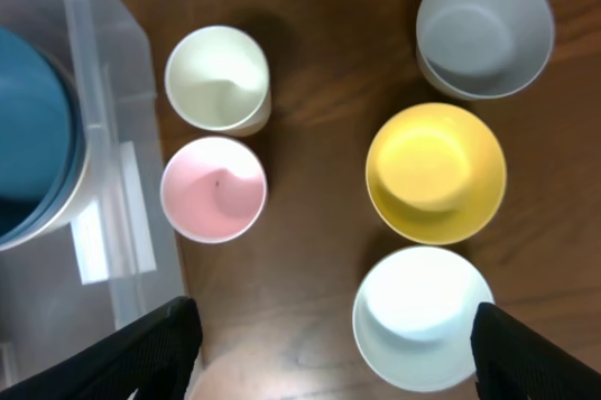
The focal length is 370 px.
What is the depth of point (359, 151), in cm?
35.4
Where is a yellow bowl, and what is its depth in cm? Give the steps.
Position in the image: (435, 159)
Edges: (435, 103), (435, 243)
Size in pixels = 243 - 103 = 140 px
Actual size ~ 12.1 cm
Distance from the camera = focal length * actual size / size in pixels = 370 * 12.1 / 140 = 32.0 cm
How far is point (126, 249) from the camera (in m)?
0.343
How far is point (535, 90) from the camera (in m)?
0.360
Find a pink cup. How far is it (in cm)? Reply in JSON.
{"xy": [213, 188], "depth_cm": 34.4}
